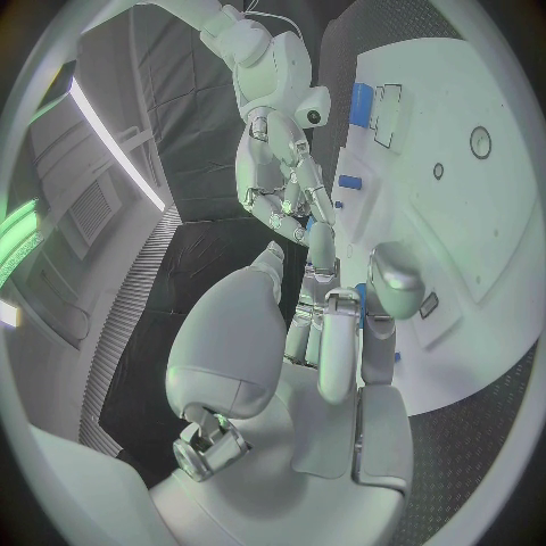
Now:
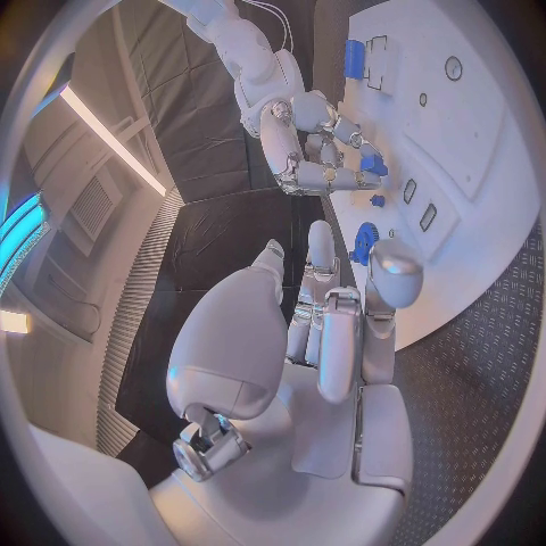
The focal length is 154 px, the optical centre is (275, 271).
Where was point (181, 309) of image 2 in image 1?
[171, 332]
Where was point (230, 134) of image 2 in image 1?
[230, 161]
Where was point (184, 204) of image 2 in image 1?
[182, 223]
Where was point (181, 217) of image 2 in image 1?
[177, 236]
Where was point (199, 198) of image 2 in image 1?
[197, 219]
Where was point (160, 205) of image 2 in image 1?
[158, 220]
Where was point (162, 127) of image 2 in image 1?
[165, 144]
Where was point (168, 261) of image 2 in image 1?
[162, 279]
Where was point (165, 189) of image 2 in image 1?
[164, 205]
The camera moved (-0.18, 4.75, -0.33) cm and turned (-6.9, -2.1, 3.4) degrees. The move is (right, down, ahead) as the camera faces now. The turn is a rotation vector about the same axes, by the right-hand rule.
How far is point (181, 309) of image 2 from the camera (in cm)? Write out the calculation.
Match in image 1: (171, 332)
Lens distortion: too large to triangulate
Depth by eye ~ 90.7 cm
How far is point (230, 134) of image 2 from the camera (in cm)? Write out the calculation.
Match in image 1: (230, 161)
Lens distortion: too large to triangulate
Depth by eye ~ 90.0 cm
